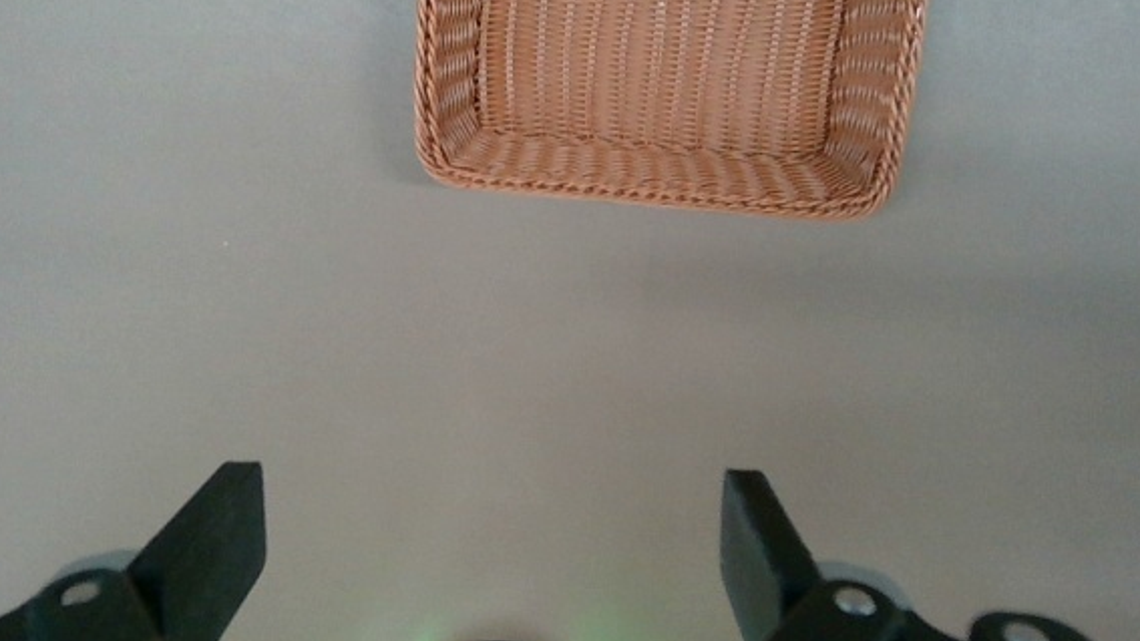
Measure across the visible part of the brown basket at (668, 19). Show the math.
Real size ~ 34.3 cm
Edges: (421, 0), (919, 43)
Size in the image = sqrt((919 - 421)**2 + (43 - 0)**2) = 500 px
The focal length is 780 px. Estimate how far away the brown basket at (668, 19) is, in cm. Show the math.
Distance from the camera = focal length * real size / size in the image = 780 * 34.3 / 500 = 53.5 cm
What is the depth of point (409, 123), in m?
0.616
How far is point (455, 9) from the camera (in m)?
0.562
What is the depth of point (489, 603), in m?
0.704
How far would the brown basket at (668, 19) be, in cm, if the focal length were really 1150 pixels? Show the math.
Distance from the camera = focal length * real size / size in the image = 1150 * 34.3 / 500 = 78.9 cm
